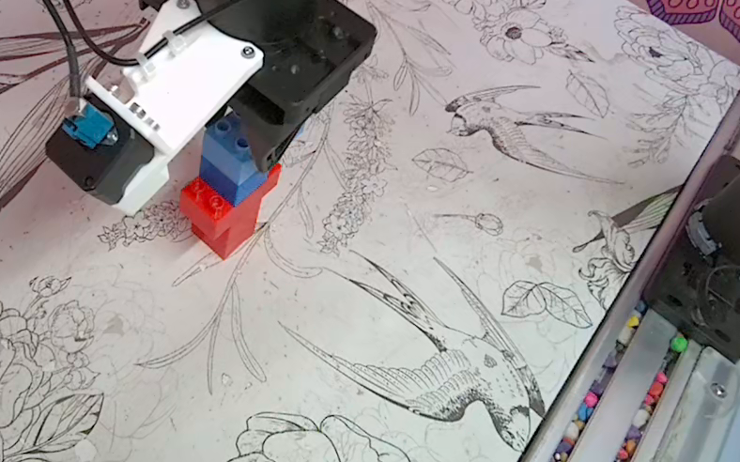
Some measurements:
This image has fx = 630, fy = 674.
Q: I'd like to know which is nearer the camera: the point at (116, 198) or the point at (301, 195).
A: The point at (116, 198).
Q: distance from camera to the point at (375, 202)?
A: ~19.3 in.
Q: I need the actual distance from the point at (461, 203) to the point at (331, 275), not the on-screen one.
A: ~5.1 in.
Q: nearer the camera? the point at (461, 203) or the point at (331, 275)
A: The point at (331, 275).
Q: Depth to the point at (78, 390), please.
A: ~13.7 in.
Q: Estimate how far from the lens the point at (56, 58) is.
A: ~18.7 in.
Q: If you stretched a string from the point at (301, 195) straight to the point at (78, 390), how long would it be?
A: ~8.0 in.
